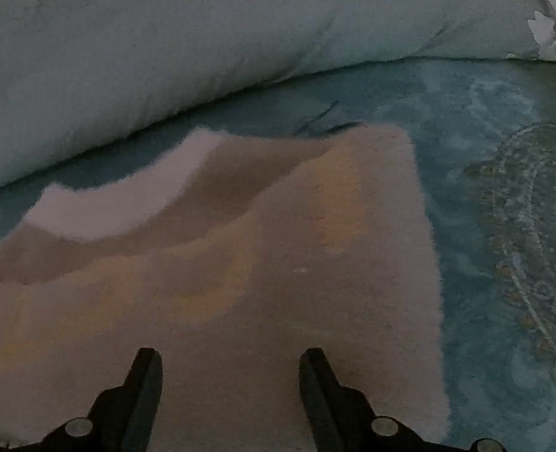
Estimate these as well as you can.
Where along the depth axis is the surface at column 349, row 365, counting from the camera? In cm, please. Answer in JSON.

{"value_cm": 13.3}

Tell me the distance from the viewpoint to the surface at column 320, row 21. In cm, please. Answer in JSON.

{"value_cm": 23.3}

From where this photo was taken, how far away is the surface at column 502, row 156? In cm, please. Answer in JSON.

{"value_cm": 19.2}

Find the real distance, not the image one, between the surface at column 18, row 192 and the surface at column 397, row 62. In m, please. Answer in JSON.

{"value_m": 0.345}

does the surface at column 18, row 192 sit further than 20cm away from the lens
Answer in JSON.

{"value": true}

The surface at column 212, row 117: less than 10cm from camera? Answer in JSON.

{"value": false}

